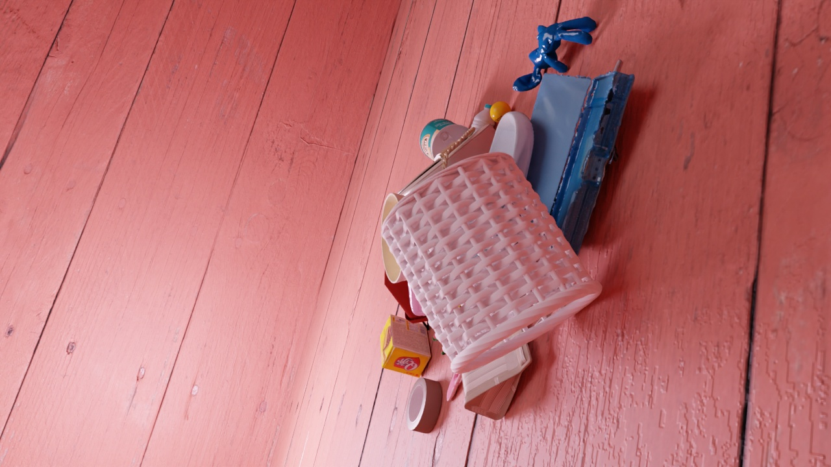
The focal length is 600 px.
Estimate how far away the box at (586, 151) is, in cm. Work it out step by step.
Edges: (625, 73), (575, 252)
Real span ≈ 24.5 cm
Span in the image = √((625 - 575)² + (252 - 73)²) = 186 px
Distance from the camera = focal length × real span / span in the image = 600 × 24.5 / 186 = 79.0 cm
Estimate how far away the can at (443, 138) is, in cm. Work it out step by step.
Edges: (426, 157), (461, 124)
Real span ≈ 10.4 cm
Span in the image = √((461 - 426)² + (157 - 124)²) = 48 px
Distance from the camera = focal length × real span / span in the image = 600 × 10.4 / 48 = 130.0 cm
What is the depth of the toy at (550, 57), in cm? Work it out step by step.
Edges: (585, 16), (521, 91)
Real span ≈ 16.1 cm
Span in the image = √((585 - 521)² + (91 - 16)²) = 99 px
Distance from the camera = focal length × real span / span in the image = 600 × 16.1 / 99 = 97.6 cm
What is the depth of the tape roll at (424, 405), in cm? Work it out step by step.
Edges: (429, 379), (418, 432)
Real span ≈ 9.7 cm
Span in the image = √((429 - 418)² + (432 - 379)²) = 54 px
Distance from the camera = focal length × real span / span in the image = 600 × 9.7 / 54 = 107.8 cm
